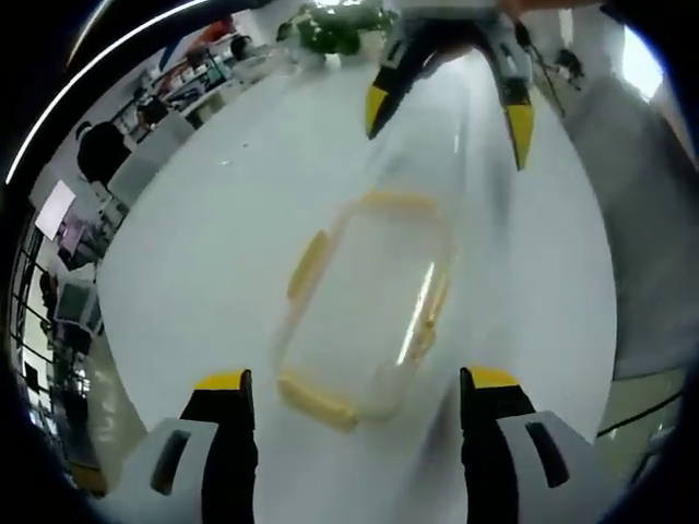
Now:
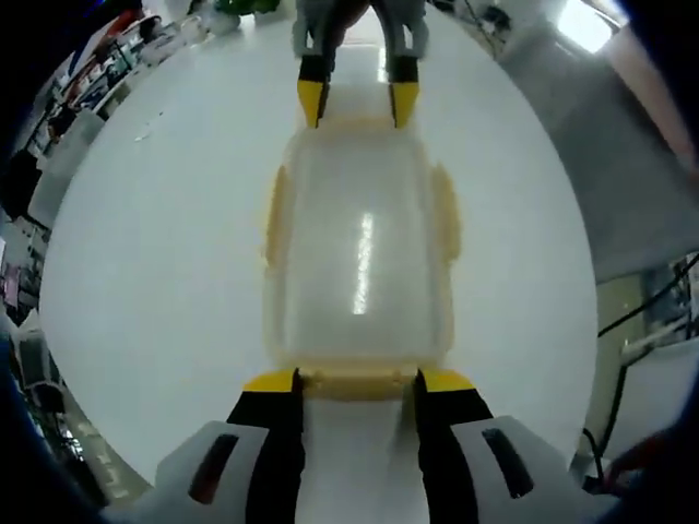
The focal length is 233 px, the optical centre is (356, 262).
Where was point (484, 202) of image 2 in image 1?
[503, 289]
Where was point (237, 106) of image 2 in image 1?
[310, 160]
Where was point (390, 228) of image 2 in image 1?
[406, 303]
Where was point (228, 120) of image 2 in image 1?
[300, 173]
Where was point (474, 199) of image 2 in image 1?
[494, 285]
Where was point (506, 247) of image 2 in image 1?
[512, 336]
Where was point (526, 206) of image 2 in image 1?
[550, 296]
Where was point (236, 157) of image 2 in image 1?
[300, 212]
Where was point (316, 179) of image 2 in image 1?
[358, 248]
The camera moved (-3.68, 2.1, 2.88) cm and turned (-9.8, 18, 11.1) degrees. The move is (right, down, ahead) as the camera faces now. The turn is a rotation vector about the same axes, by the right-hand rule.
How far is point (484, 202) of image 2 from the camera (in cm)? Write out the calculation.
In image 1: (503, 289)
Lens distortion: too large to triangulate
Depth by eye ≈ 15.6 cm
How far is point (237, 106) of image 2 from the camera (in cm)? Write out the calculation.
In image 1: (310, 160)
Lens distortion: too large to triangulate
Depth by eye ≈ 19.9 cm
